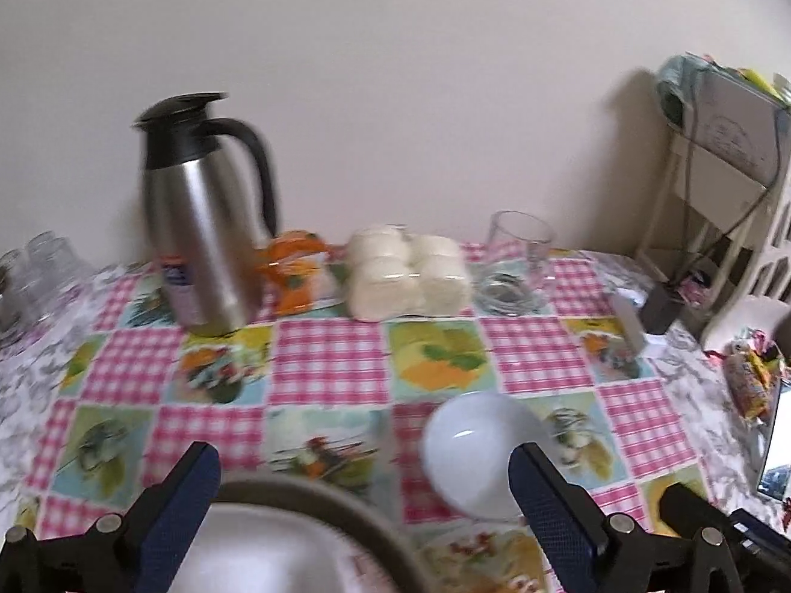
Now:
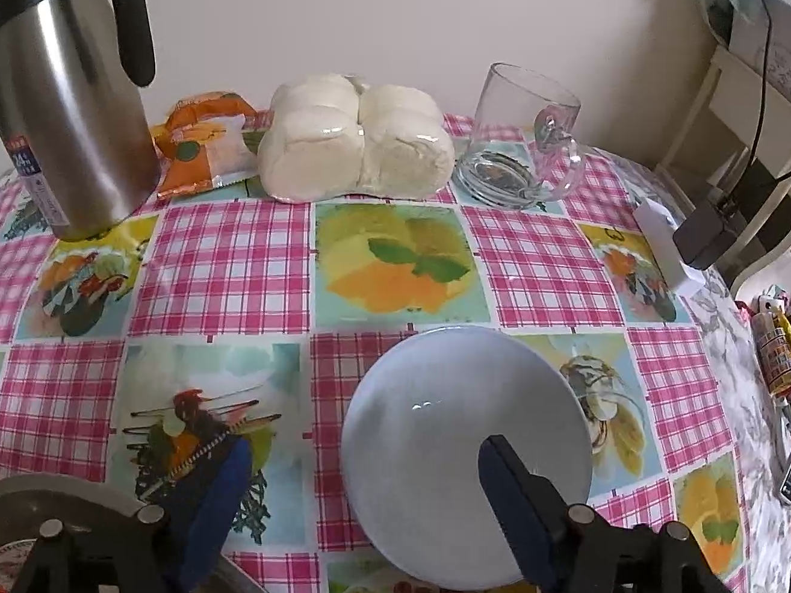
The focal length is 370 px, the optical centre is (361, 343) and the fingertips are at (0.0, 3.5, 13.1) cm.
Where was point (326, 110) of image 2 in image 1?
[389, 259]
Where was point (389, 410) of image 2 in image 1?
[443, 437]
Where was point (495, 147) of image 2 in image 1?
[502, 268]
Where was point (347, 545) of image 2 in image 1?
[421, 521]
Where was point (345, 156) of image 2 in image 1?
[403, 292]
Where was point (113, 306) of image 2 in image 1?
[251, 385]
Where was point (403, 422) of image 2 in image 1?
[454, 444]
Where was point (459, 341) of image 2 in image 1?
[478, 399]
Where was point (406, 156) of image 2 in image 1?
[441, 289]
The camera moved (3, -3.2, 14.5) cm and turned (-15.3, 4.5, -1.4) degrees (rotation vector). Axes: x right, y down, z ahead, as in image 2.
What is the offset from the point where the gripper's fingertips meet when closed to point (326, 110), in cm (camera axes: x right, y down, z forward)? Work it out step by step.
In image 1: (389, 259)
Lens distortion: too large to triangulate
Depth by eye ≈ 22.2 cm
Right of the camera ≈ -2.5 cm
Down from the camera ≈ -16.4 cm
Offset = (right, down, depth) − fingertips = (-2.5, -16.4, 22.2) − (0.0, 3.5, 13.1) = (-2.5, -19.9, 9.1) cm
If I closed now, would that point be between the fingertips? no
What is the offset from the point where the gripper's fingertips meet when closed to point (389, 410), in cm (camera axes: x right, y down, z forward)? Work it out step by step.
In image 1: (443, 437)
Lens distortion: too large to triangulate
Depth by eye ≈ 16.2 cm
Right of the camera = (x − centre x) × depth / focal length = (389 − 361) × 16.2 / 370 = 1.2 cm
Down from the camera = (y − centre y) × depth / focal length = (410 − 343) × 16.2 / 370 = 2.9 cm
Offset = (right, down, depth) − fingertips = (1.2, 2.9, 16.2) − (0.0, 3.5, 13.1) = (1.2, -0.6, 3.1) cm
If I closed now, would that point be between the fingertips? no
